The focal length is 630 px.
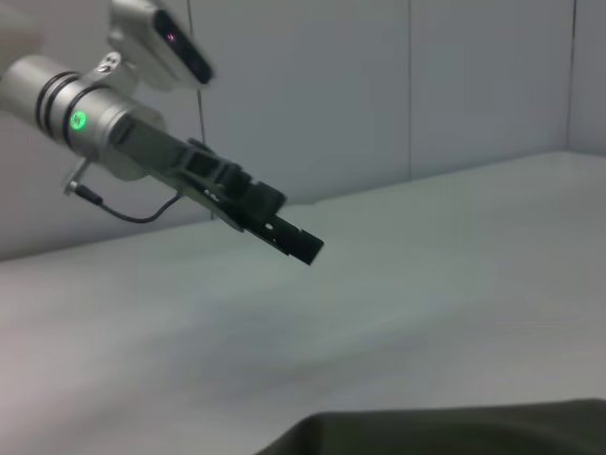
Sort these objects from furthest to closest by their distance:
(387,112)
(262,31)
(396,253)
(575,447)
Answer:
(387,112), (262,31), (396,253), (575,447)

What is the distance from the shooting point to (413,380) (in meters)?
0.472

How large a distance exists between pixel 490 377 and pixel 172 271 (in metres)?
0.408

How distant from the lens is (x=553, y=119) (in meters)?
1.264

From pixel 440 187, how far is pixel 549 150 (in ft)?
1.125

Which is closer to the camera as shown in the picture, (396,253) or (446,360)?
(446,360)

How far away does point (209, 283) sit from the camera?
0.700 metres

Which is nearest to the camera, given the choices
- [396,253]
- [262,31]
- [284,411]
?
[284,411]

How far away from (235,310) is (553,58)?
909 mm

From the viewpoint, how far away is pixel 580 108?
1.243m

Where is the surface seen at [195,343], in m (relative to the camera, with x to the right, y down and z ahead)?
(-0.095, 0.103, 0.558)

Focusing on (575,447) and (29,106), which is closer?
(575,447)

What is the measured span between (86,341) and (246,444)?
9.33 inches

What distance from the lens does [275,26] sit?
94.1cm

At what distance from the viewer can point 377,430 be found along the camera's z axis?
15.73 inches

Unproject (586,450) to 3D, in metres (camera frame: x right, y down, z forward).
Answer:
(0.166, 0.130, 0.373)

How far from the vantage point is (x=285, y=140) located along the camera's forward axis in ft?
3.270

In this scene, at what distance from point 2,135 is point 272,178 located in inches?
15.29

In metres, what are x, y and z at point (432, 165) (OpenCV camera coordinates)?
(0.237, -0.114, 1.159)

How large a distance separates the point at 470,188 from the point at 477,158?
0.559 ft

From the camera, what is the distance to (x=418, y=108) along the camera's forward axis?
1.113m

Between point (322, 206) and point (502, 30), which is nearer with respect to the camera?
point (322, 206)

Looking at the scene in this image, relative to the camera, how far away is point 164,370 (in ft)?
1.693
